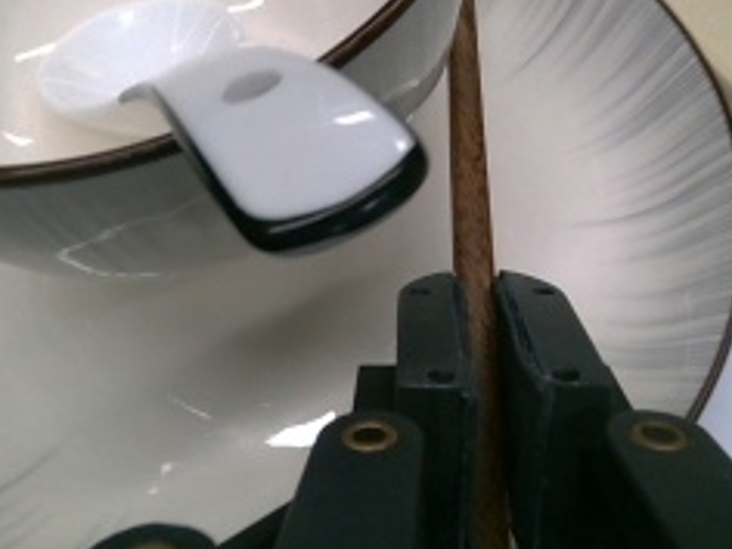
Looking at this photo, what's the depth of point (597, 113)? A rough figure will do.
6 inches or so.

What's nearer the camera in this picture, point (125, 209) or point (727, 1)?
Closer: point (125, 209)

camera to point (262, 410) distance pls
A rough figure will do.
It's roughly 5 inches from the lens.

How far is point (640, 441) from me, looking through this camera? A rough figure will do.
About 3 inches from the camera.

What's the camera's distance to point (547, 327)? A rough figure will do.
The camera is 3 inches from point (547, 327).

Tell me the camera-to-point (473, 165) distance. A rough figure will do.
I'd estimate 5 inches.

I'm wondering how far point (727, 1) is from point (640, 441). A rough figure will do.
About 6 inches, straight-line.

